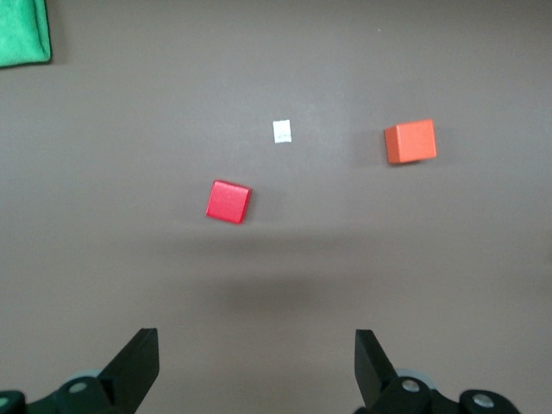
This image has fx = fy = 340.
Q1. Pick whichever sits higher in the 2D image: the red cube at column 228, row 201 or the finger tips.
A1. the red cube at column 228, row 201

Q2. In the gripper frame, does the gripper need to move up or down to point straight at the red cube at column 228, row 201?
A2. up

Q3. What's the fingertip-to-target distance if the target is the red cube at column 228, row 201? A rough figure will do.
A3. 29 cm

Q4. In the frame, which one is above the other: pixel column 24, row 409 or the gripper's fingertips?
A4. the gripper's fingertips

